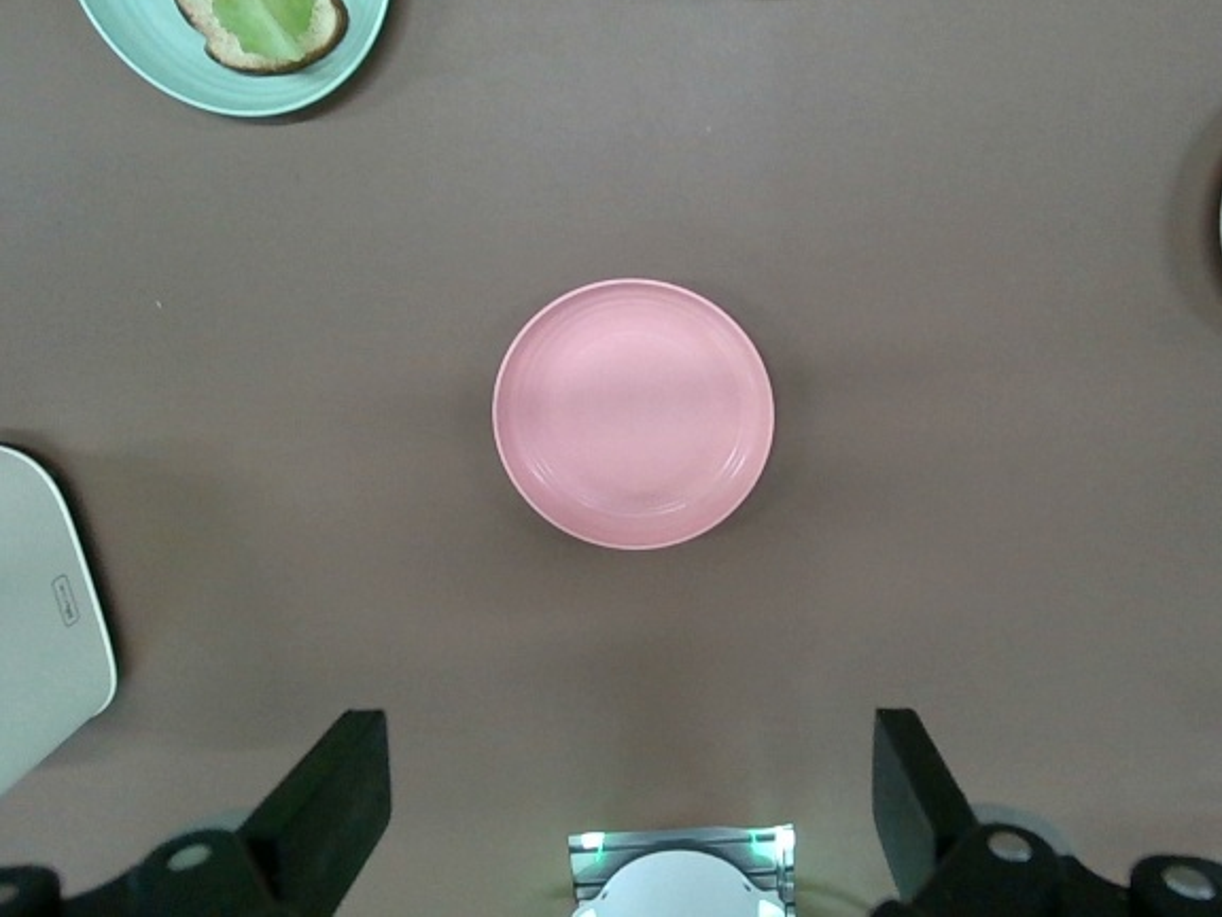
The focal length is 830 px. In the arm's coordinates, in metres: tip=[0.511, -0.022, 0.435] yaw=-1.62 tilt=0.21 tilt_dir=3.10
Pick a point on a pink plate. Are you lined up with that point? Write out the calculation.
Pink plate: pixel (633, 395)
Spot straight below the gripper: (668, 320)
Offset right in the picture ≈ -0.026 m
Offset up in the picture ≈ -0.055 m
Picture right, in the arm's axes = (cos(yaw), sin(yaw)) = (cos(-1.62), sin(-1.62)) = (-0.049, -0.999)
Picture up, in the arm's axes = (-sin(yaw), cos(yaw)) = (0.999, -0.049)
Move = offset right * picture right + offset up * picture up = -0.026 * (-0.049, -0.999) + (-0.055) * (0.999, -0.049) = (-0.054, 0.029) m
New position = tip + move = (0.511, -0.022) + (-0.054, 0.029) = (0.457, 0.007) m
Distance to move = sqrt((-0.054)^2 + 0.029^2) = 0.061 m
Lined up (within 0.02 m)? 0.061 >= 0.02, so no
